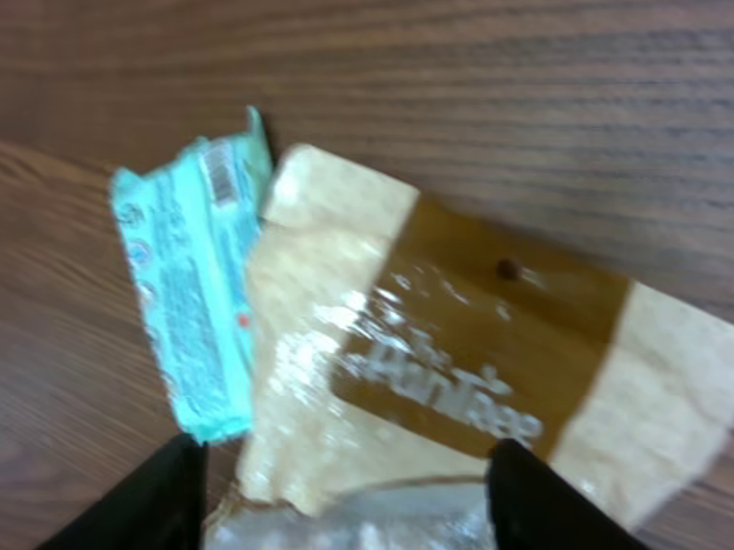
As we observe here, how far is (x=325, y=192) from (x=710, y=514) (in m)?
0.159

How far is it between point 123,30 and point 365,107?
0.135 meters

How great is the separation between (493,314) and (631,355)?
42mm

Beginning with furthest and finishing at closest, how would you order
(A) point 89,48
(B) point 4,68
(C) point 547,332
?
(B) point 4,68
(A) point 89,48
(C) point 547,332

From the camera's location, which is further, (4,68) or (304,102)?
(4,68)

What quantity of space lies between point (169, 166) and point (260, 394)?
11.3cm

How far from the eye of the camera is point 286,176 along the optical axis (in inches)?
6.67

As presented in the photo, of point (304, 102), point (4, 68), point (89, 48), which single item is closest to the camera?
point (304, 102)

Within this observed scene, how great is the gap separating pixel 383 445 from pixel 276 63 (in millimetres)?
159

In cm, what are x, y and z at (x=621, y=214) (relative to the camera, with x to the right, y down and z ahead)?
(8.4, -2.0, 17.6)

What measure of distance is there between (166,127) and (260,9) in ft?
0.225

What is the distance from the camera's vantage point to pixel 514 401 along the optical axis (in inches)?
6.08

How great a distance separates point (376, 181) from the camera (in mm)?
165

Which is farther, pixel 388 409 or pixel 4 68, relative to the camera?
pixel 4 68

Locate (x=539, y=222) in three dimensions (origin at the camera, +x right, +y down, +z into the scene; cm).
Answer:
(6.0, -1.8, 18.6)

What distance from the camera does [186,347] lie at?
211mm

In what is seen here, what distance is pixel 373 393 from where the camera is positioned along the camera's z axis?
0.510 ft

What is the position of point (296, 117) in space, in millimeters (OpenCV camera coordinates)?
(-29, -65, 220)

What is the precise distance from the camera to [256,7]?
225 mm

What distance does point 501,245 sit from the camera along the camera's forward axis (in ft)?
0.533

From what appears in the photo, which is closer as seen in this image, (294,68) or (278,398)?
(278,398)

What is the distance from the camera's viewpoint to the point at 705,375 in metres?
0.157

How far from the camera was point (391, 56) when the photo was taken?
0.667ft
